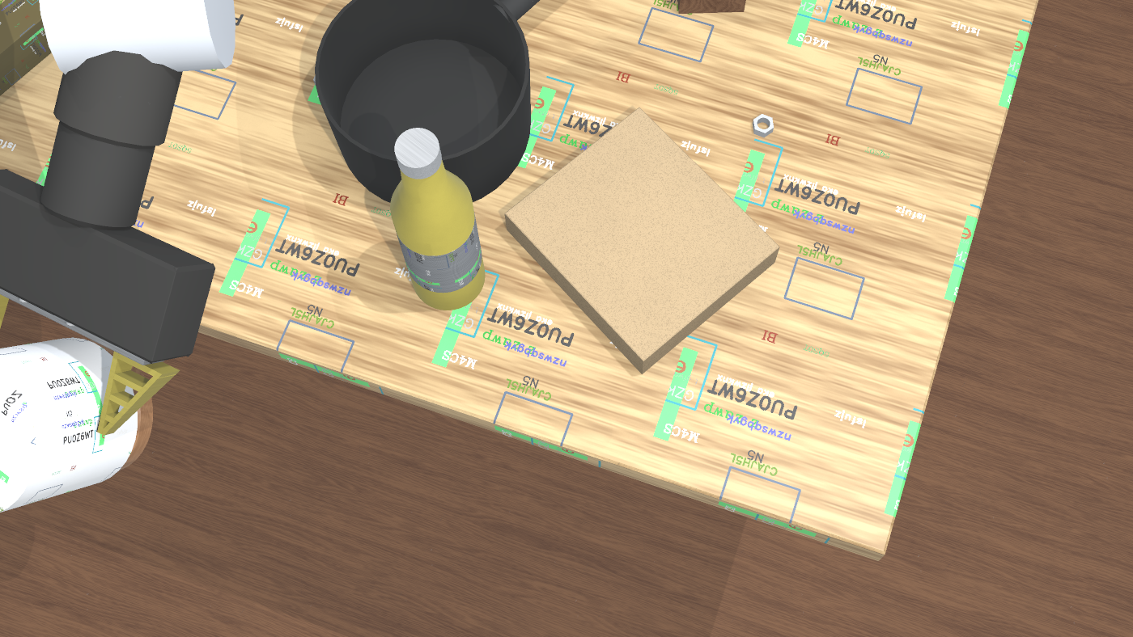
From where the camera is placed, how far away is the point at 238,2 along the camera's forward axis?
1.271m

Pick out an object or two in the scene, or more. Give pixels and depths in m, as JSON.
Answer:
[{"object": "jar", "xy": [61, 420], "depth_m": 0.769}, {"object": "bottle", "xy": [435, 225], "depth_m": 1.025}]

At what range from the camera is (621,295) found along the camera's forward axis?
1.134 m

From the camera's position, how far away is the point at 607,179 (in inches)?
46.00

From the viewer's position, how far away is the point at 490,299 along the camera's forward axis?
1.171m

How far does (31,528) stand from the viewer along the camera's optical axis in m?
1.960

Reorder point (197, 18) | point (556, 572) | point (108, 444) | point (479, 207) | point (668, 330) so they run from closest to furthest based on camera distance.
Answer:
1. point (197, 18)
2. point (108, 444)
3. point (668, 330)
4. point (479, 207)
5. point (556, 572)

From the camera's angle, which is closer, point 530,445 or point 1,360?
point 1,360

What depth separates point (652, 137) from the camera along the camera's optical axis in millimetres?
1181

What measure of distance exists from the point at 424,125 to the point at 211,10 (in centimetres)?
49.1

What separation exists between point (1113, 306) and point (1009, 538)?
1.244 feet

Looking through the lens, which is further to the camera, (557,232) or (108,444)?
(557,232)

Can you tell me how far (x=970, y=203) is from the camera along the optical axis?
47.02 inches

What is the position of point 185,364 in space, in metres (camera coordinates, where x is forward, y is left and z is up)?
(2.038, 0.539, -0.065)

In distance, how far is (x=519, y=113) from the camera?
3.730 ft

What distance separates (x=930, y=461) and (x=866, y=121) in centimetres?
87.0

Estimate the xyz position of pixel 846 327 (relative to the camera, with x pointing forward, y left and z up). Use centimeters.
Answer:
(115.8, -22.5, -0.7)

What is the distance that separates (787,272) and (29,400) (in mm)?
631
